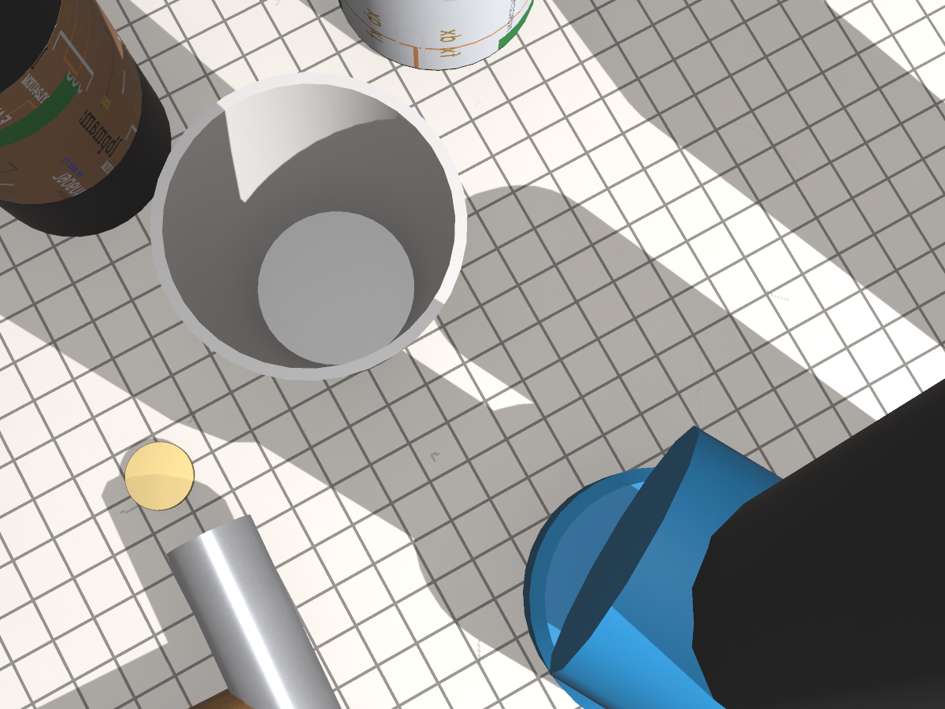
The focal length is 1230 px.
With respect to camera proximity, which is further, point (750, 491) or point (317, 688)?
point (317, 688)

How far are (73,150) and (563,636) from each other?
0.18m

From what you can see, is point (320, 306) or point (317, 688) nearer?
point (317, 688)

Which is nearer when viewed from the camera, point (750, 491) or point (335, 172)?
point (750, 491)

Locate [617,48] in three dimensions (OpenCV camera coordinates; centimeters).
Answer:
(4.7, -10.0, 40.3)

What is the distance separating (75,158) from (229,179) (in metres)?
0.04

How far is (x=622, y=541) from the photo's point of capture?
0.25 meters

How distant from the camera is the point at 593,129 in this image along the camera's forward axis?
0.40 m

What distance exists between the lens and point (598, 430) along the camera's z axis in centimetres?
38.5

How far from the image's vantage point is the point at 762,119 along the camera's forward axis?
0.40 meters

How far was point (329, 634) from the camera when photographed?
374mm

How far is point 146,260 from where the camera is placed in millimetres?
389

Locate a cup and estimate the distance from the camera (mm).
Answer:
(309, 226), 387 mm

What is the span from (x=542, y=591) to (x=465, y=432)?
2.42 inches

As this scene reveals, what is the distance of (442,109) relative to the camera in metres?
0.40

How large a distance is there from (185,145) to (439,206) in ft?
0.22

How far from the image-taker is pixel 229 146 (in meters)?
0.32

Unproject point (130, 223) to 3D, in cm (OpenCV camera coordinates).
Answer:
(-10.8, -4.1, 39.0)
